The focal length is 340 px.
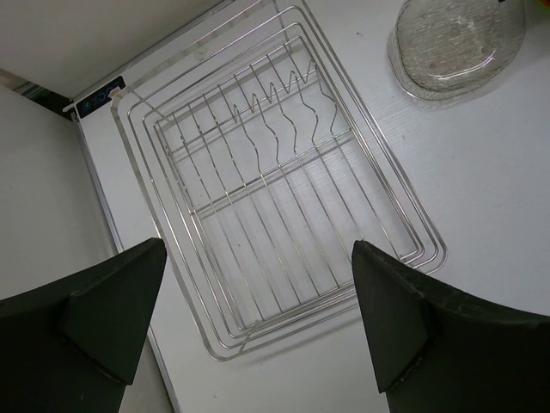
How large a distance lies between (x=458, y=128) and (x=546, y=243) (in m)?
0.186

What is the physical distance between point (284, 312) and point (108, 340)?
0.426 m

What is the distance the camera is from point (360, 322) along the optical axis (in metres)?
0.479

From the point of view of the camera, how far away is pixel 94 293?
92 millimetres

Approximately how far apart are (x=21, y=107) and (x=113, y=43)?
0.613ft

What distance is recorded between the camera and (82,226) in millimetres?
571

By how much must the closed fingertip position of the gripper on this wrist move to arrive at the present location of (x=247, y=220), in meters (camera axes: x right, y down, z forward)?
(-0.028, 0.000, 0.384)

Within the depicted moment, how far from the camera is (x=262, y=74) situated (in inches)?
21.52

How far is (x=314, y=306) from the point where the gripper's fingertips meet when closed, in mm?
375

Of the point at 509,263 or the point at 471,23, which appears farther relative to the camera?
the point at 471,23

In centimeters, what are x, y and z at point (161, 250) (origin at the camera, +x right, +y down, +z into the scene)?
(-4.8, 1.8, 14.9)

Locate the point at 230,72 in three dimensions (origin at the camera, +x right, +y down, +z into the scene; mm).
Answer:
(-63, -228, 561)

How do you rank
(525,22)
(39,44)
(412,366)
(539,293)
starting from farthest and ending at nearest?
(39,44), (525,22), (539,293), (412,366)

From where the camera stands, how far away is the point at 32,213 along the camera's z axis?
488 millimetres

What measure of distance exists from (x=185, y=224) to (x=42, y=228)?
207 millimetres

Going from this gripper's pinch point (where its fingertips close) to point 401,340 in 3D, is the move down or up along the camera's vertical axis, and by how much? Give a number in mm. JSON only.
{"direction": "down", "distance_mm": 19}

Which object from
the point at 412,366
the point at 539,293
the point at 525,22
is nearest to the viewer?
the point at 412,366

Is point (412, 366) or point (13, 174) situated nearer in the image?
point (412, 366)

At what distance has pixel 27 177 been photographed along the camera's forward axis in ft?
1.663

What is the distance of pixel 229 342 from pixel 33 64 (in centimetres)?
54.8

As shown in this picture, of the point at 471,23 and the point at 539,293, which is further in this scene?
the point at 471,23

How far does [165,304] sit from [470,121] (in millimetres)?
540

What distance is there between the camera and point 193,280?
54.5cm

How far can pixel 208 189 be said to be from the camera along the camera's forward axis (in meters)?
0.554

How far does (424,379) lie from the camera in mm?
79

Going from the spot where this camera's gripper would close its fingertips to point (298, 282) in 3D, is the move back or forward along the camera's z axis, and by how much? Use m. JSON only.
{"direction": "forward", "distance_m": 0.355}

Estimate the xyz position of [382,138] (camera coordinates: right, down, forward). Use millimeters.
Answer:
(168, -104, 494)
